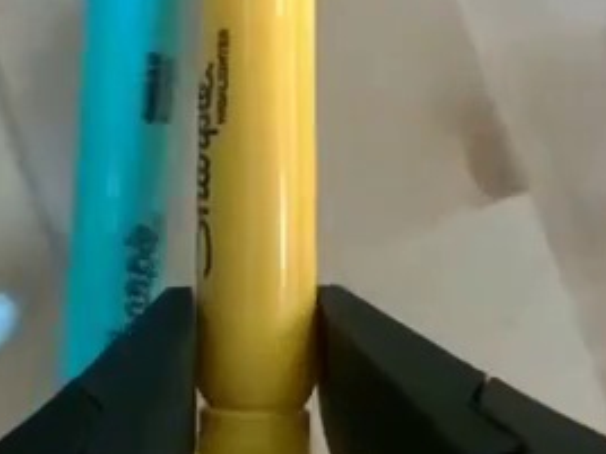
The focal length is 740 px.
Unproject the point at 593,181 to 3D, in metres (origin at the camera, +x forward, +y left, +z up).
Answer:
(0.146, -0.053, 0.009)

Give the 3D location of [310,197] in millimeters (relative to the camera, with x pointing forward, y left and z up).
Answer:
(98, -1, 4)

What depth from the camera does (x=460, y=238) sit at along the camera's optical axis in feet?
0.471

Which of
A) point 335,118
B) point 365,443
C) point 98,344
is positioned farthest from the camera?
point 335,118

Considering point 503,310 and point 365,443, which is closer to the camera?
point 365,443

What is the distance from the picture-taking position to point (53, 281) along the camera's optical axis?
134 mm

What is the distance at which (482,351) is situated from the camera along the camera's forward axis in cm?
14.5

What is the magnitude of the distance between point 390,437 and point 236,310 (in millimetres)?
24

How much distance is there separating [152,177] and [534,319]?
3.05 inches

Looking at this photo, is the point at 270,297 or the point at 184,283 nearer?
the point at 270,297

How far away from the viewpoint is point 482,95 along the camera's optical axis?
143 mm

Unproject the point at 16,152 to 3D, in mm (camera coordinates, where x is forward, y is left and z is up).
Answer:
(131, 54, 14)

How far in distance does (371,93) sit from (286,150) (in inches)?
1.94

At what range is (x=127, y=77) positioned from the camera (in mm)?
116

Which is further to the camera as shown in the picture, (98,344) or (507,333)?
(507,333)

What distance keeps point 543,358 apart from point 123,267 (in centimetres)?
8.2

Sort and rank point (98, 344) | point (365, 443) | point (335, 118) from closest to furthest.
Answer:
point (365, 443)
point (98, 344)
point (335, 118)

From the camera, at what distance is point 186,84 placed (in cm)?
13.2

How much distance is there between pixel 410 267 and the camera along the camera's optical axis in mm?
143

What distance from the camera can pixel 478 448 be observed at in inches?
2.59

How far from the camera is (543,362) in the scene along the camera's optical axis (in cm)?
14.7

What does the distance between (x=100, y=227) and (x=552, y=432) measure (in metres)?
0.074

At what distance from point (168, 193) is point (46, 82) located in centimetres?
3.1
